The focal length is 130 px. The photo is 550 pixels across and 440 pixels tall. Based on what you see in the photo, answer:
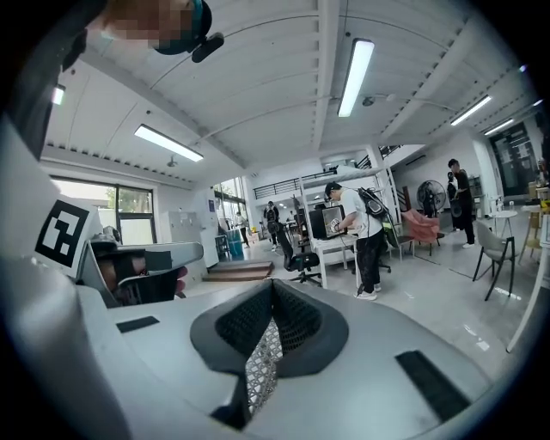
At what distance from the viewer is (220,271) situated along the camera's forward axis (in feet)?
9.892

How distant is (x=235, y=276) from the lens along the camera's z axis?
8.725 feet

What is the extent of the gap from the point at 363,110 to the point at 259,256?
4196 mm

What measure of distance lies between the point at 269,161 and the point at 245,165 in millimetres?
638

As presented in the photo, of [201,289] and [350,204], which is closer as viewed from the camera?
[350,204]

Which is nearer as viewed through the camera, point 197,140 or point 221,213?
point 197,140

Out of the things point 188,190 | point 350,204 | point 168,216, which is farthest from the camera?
point 188,190

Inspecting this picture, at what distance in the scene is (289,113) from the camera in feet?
5.660

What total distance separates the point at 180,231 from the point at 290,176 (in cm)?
414.4

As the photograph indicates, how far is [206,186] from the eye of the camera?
11.478ft

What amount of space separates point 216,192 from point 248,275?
342.0 centimetres

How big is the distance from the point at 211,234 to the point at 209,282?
1.422m

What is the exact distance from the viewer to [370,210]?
1.216 metres

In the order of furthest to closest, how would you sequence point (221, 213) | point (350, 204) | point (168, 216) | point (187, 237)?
point (221, 213) > point (187, 237) > point (168, 216) > point (350, 204)

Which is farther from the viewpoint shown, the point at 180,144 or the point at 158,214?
the point at 158,214

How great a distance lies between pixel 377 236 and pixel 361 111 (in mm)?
2236

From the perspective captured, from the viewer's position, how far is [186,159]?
2277mm

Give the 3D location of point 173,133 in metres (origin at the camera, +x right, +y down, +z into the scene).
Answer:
(-1.610, -1.324, 1.494)

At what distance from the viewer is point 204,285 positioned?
2483 mm

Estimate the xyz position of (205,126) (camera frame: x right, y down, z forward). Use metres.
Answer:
(-1.085, -1.415, 1.616)

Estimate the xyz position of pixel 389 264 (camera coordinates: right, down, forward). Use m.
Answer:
(1.997, 0.814, 1.764)

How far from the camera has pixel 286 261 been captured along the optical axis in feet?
6.384

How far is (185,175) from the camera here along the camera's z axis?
2.919 m
